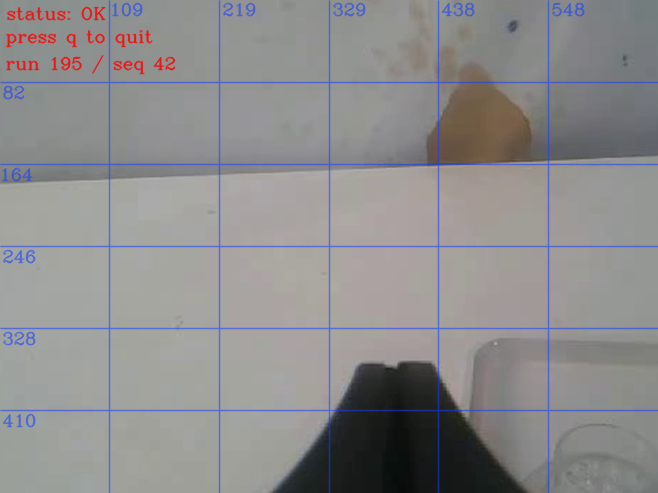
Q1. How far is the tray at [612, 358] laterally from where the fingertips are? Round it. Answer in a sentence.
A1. The left/right gap between the gripper fingers and the tray at [612, 358] measures 14 cm right.

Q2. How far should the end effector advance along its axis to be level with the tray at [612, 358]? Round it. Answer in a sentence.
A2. The tray at [612, 358] lies ahead of the gripper tips, along the gripper axis, by 27 cm.

